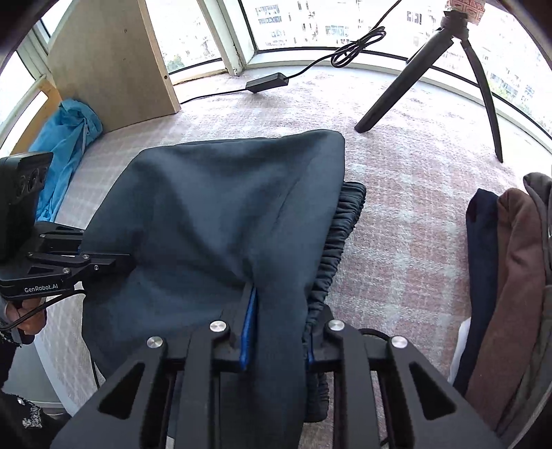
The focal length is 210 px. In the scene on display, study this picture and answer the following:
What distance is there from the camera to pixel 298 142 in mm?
161

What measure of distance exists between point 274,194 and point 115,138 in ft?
1.561

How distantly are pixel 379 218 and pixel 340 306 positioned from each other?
7.8cm

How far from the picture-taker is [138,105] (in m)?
0.303

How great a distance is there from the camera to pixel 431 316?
0.121 meters

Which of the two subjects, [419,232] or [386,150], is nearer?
[419,232]

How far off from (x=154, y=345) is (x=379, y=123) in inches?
10.93

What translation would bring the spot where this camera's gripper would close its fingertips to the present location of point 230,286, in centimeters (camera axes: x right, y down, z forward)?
(-3.3, 0.3, 1.3)

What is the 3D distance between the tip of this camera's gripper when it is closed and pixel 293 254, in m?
0.031

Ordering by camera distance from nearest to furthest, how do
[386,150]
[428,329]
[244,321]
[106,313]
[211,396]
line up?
[211,396] → [244,321] → [428,329] → [106,313] → [386,150]

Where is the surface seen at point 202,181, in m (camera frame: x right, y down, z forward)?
(-0.062, -0.040, 0.167)

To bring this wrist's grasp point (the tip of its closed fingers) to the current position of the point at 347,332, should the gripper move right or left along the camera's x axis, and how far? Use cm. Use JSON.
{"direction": "right", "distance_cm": 2.7}

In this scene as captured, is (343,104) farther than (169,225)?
Yes

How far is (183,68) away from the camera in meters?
0.372

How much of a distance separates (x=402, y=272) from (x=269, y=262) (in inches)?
4.16

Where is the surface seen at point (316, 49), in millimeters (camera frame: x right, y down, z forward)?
(74, -340, 291)

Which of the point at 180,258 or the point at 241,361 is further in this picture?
the point at 180,258

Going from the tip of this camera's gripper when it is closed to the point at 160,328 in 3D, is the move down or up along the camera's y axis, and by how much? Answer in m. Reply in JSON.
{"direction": "down", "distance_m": 0.039}

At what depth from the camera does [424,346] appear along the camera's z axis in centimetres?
11.3

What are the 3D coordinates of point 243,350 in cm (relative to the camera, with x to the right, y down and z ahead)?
(-1.3, 4.5, 7.0)

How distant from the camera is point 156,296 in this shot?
0.486 feet

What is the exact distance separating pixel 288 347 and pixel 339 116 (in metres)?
0.242

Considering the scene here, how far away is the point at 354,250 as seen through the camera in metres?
0.157

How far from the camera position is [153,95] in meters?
0.281

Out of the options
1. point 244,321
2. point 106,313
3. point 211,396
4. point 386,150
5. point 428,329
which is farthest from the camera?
point 386,150

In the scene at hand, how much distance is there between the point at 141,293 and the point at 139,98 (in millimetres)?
367

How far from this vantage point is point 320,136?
15.8 cm
